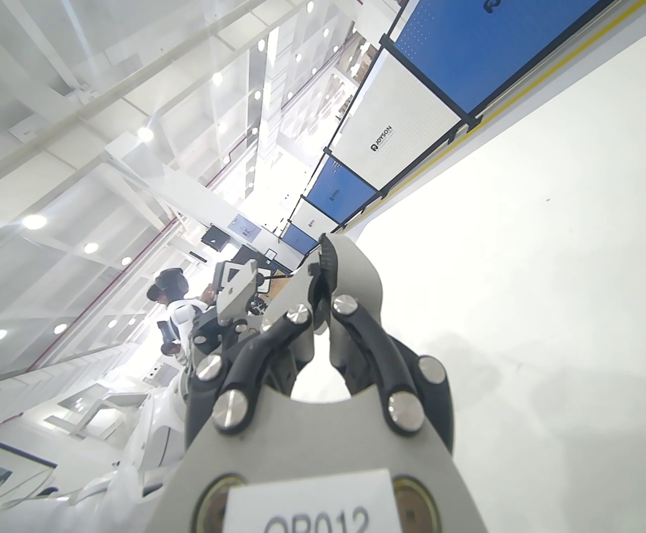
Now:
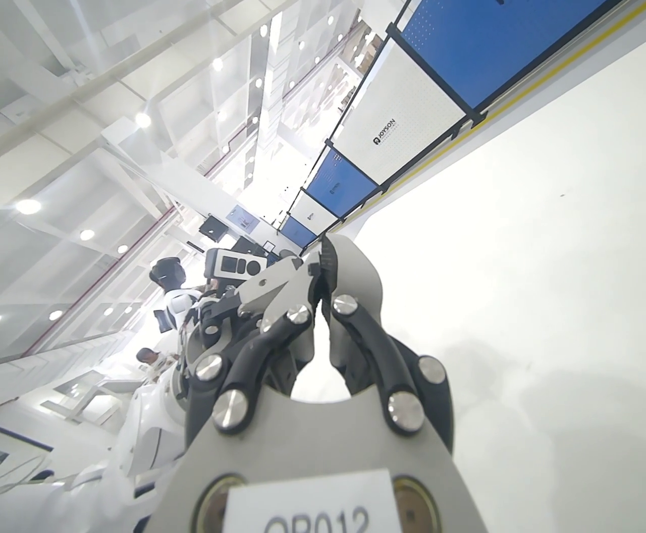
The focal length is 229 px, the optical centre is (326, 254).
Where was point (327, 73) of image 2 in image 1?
[324, 83]
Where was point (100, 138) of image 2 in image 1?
[103, 153]
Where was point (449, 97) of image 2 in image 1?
[443, 103]
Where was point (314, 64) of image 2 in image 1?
[311, 75]
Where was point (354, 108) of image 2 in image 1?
[351, 116]
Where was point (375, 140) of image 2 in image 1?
[373, 147]
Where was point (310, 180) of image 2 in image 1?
[309, 188]
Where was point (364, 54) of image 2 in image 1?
[360, 64]
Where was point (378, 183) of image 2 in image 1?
[377, 189]
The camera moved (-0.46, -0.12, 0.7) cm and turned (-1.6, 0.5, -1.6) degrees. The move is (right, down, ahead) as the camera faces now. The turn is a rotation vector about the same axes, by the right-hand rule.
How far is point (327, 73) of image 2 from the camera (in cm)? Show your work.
Same point in image 1: (324, 83)
Lens distortion: small
Without the rotation = (324, 83) rotated by (1.6, -0.5, 1.6) degrees = (327, 73)
Disparity in x = 327 - 327 = 0 px, too small to triangulate
Depth by eye ≈ 581.1 cm
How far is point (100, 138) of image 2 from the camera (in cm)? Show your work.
Same point in image 1: (103, 153)
Lens distortion: too large to triangulate
Depth by eye ≈ 341.9 cm
